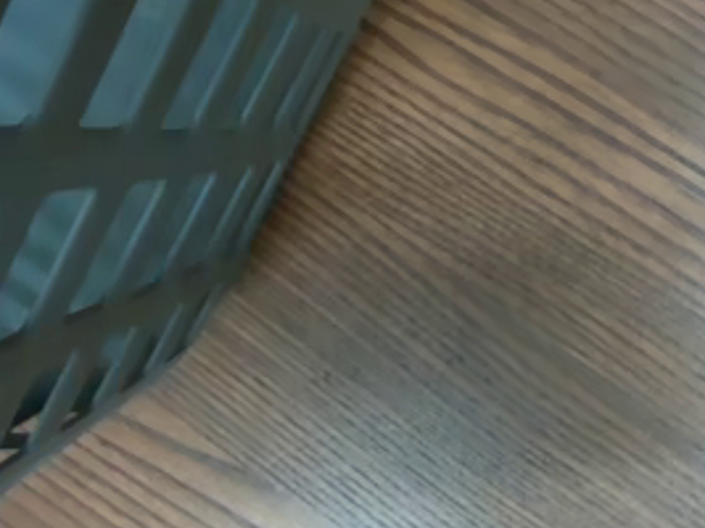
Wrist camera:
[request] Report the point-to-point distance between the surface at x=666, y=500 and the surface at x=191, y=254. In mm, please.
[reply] Approximately 153mm
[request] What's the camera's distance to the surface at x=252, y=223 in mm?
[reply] Approximately 235mm
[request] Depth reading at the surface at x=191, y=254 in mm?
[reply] Approximately 195mm
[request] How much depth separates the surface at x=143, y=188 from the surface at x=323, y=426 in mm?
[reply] Approximately 123mm
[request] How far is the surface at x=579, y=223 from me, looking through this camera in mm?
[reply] Approximately 242mm
